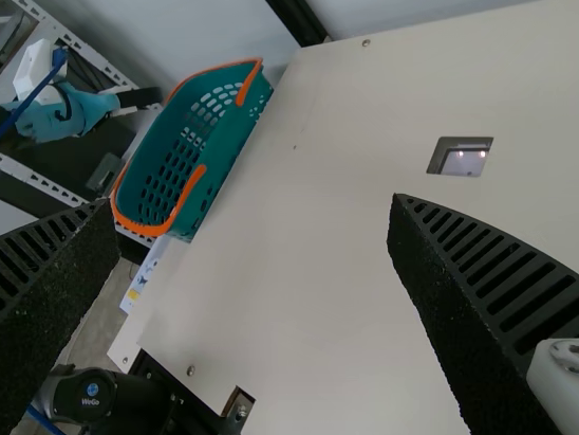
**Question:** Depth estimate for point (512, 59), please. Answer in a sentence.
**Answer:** The z-distance from the camera to point (512, 59) is 0.480 meters.

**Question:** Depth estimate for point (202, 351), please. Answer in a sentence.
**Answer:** The z-distance from the camera to point (202, 351) is 0.563 meters.

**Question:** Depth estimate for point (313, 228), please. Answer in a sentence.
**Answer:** The z-distance from the camera to point (313, 228) is 0.546 meters.

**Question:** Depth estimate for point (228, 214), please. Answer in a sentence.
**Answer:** The z-distance from the camera to point (228, 214) is 0.675 meters.

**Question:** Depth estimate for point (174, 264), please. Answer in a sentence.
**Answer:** The z-distance from the camera to point (174, 264) is 0.787 meters.

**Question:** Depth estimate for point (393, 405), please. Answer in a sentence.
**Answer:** The z-distance from the camera to point (393, 405) is 0.382 meters.

